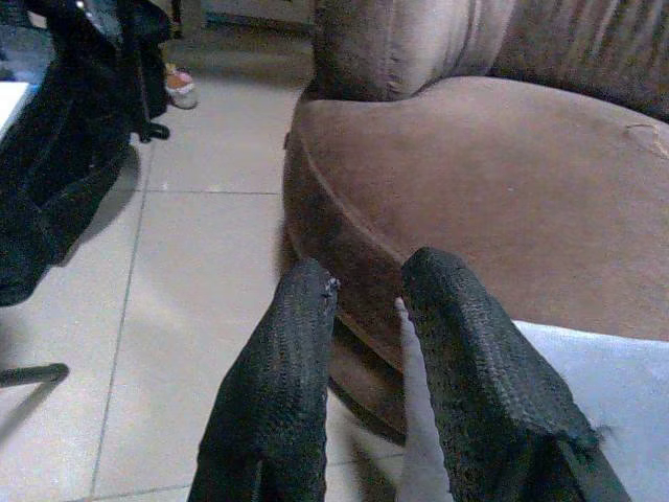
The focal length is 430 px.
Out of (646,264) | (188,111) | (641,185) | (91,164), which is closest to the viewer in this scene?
(646,264)

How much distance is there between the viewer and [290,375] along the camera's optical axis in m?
0.06

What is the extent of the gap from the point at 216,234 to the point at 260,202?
0.409 ft

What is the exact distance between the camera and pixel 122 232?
0.78 meters

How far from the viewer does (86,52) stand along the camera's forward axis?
2.717 ft

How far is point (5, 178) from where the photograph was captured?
55.2 centimetres

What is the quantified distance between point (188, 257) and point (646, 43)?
802 millimetres

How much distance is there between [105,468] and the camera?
1.759 ft

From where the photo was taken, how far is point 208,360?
65.0cm

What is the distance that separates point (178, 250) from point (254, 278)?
152 mm

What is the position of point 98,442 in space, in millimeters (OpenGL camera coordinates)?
(-316, -254, -553)

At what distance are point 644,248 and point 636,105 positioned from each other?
42.7cm

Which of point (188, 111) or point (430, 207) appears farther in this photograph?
point (188, 111)

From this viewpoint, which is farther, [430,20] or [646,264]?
[430,20]

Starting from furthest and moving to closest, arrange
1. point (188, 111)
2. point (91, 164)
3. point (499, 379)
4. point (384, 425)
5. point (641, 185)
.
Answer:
point (188, 111), point (91, 164), point (384, 425), point (641, 185), point (499, 379)

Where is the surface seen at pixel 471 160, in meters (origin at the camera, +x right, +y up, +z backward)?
(0.133, 0.090, -0.422)

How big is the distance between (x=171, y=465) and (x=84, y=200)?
0.44 meters

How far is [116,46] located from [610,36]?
34.65 inches

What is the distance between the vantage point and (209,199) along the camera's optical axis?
2.851 feet

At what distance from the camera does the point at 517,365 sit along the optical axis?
0.06 metres

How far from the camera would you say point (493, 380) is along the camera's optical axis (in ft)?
0.20

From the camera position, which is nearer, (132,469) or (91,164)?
(132,469)

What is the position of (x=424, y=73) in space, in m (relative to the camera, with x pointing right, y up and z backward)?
(0.107, 0.220, -0.524)
